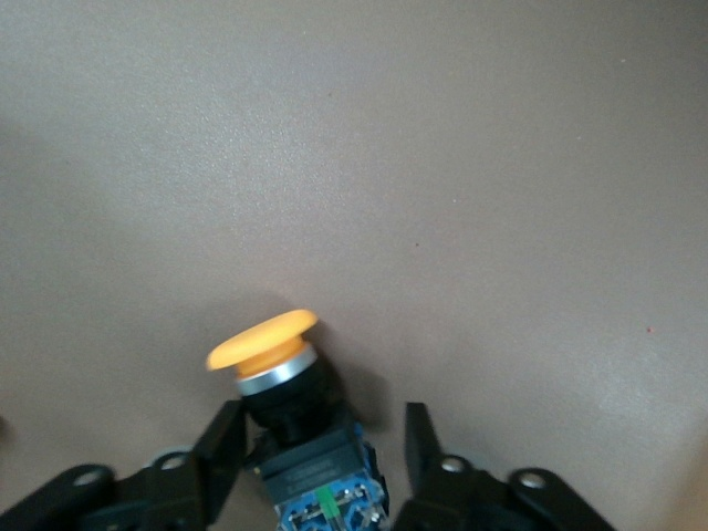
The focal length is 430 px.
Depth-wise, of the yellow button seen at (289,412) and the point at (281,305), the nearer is the yellow button seen at (289,412).
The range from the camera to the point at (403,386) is 170 millimetres.
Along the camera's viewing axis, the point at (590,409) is 172 millimetres out.
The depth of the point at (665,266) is 175 millimetres.
